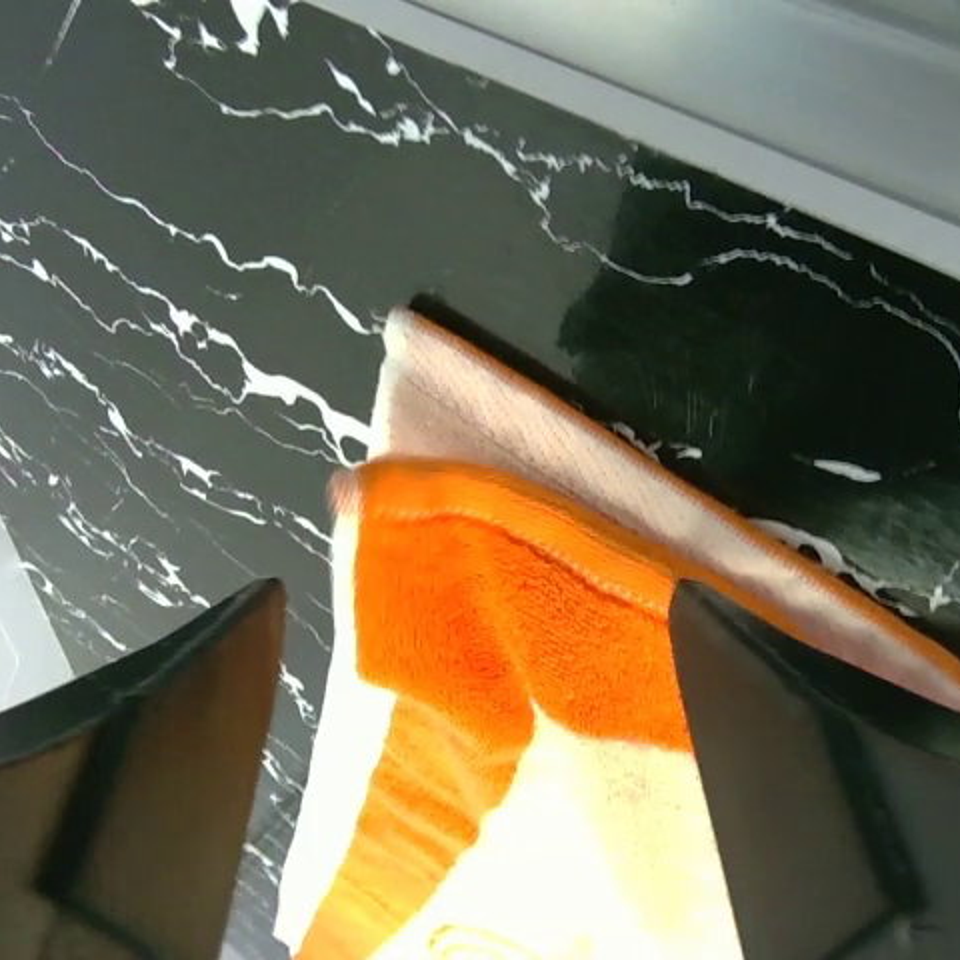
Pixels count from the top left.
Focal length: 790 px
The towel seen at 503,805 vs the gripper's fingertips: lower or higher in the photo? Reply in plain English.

The towel seen at 503,805 is lower in the photo.

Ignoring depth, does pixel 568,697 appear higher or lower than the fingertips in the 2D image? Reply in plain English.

In the 2D image, pixel 568,697 appears lower than the fingertips.

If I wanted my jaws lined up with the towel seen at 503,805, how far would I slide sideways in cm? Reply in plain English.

I'd say 0.7 centimetres right.

